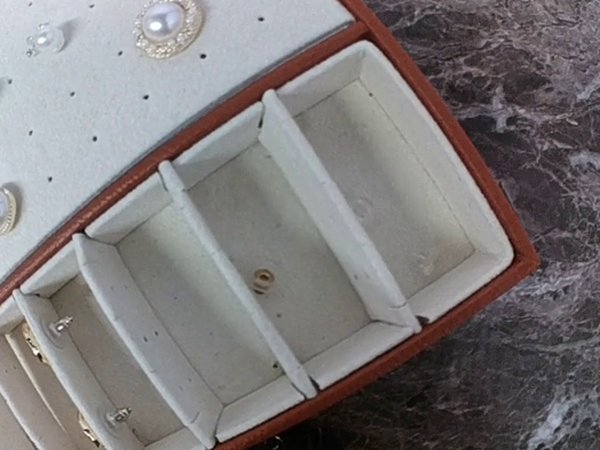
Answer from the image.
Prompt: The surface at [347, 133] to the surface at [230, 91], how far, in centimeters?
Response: Looks like 3.1 centimeters.

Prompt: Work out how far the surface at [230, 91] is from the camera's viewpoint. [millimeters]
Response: Roughly 74 millimeters from the viewpoint.

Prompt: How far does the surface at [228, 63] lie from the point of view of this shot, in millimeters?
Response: That's 74 millimeters.

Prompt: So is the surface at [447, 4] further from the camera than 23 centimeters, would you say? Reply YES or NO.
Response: NO

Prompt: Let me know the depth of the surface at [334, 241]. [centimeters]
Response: The depth is 8.4 centimeters.

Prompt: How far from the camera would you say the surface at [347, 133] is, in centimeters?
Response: It's roughly 9.3 centimeters from the lens.

